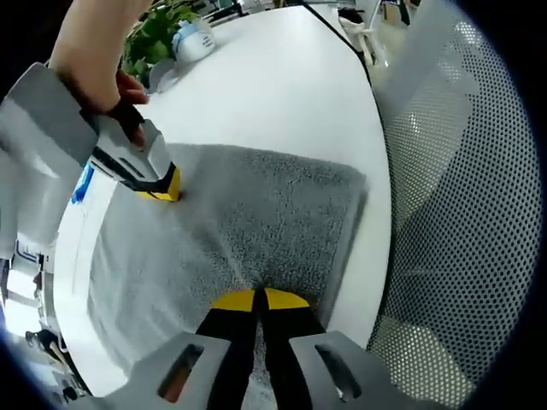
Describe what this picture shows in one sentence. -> A gripper with yellow-tipped fingers reaches toward a grey towel on a white table, while a hand holding another yellow-tipped gripper is at the left and a perforated mesh surface is at the right.
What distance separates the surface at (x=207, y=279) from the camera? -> 0.129 metres
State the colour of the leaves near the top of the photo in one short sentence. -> The leaves are green.
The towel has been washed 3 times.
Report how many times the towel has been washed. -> 3 times
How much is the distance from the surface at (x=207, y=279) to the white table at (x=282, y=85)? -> 0.242 metres
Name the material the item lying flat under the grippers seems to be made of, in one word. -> Fabric
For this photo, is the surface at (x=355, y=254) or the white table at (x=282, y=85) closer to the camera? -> the surface at (x=355, y=254)
